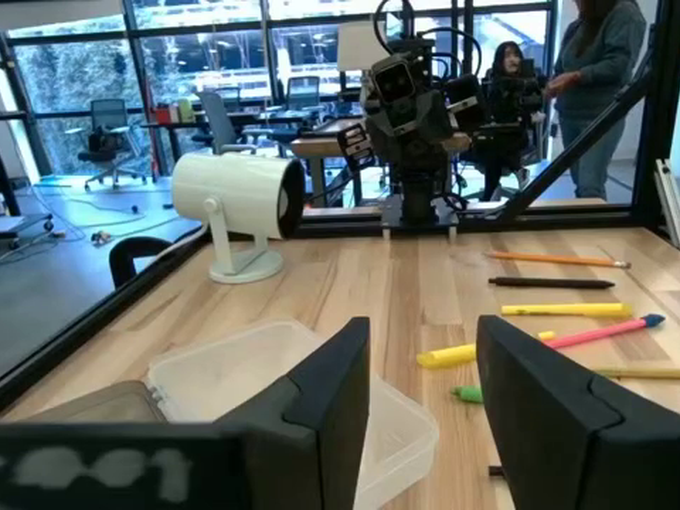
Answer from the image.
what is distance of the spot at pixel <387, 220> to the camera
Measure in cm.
The depth is 76.3 cm.
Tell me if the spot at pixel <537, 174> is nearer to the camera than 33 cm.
No.
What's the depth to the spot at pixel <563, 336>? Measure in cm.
Its depth is about 42.9 cm.
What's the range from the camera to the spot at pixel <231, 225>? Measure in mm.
About 606 mm from the camera.
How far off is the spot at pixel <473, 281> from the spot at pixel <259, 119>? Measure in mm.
That's roughly 3435 mm.
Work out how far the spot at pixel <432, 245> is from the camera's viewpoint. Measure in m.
0.694 m from the camera.
